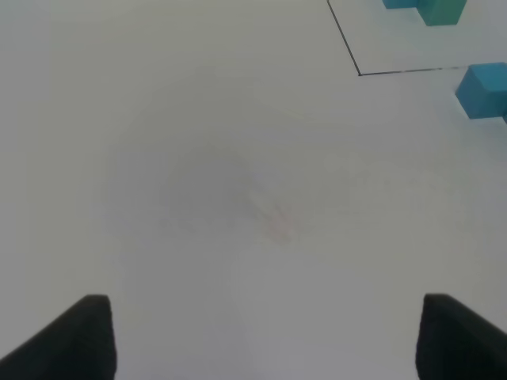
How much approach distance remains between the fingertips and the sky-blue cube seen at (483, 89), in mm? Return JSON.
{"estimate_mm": 386}

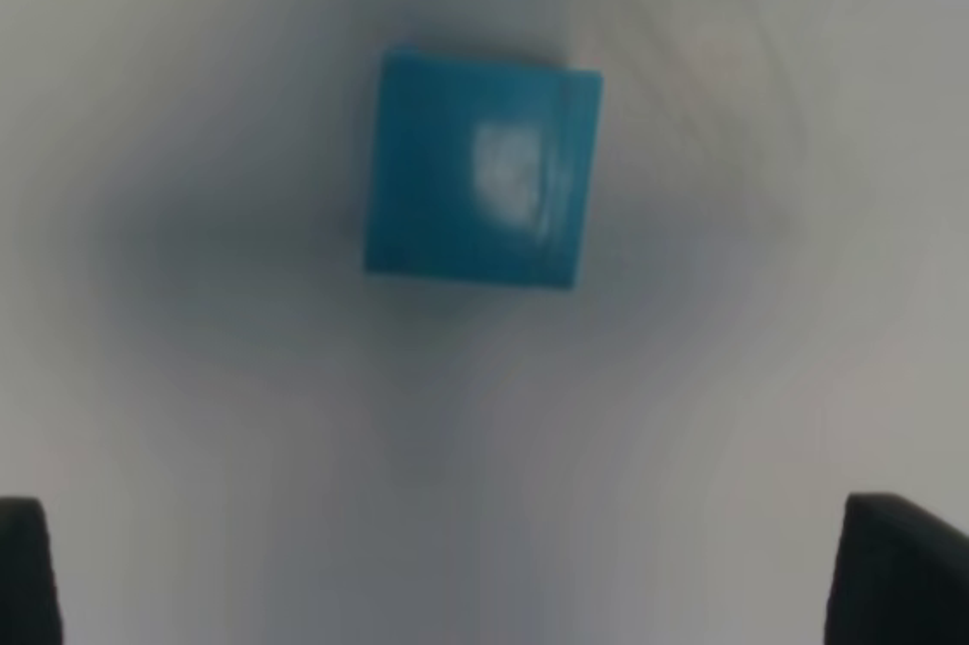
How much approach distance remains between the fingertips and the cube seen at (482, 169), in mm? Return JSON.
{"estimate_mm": 84}

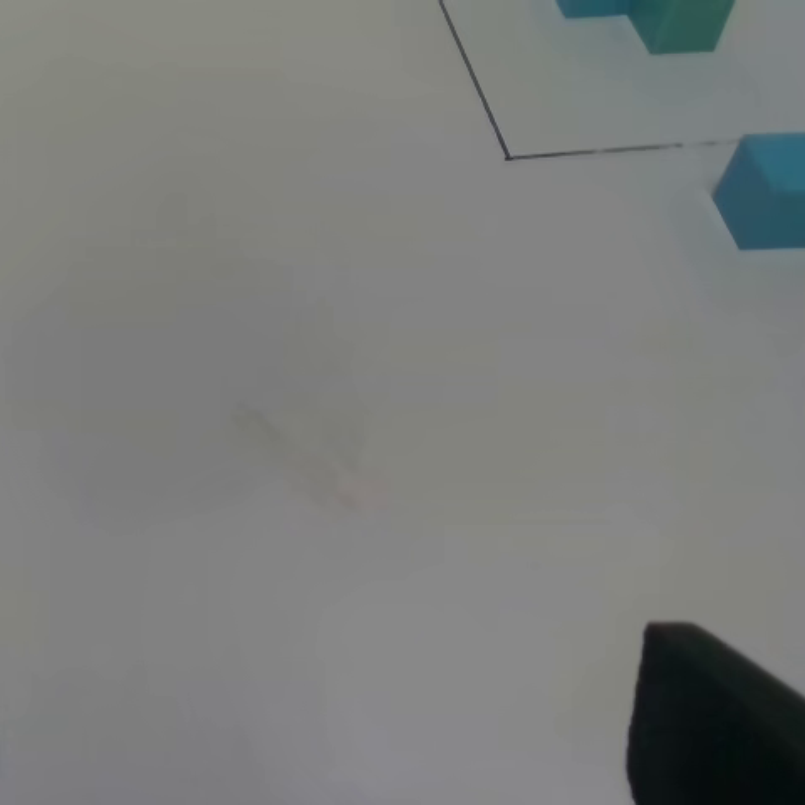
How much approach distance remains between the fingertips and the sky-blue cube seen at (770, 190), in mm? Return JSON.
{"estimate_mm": 385}

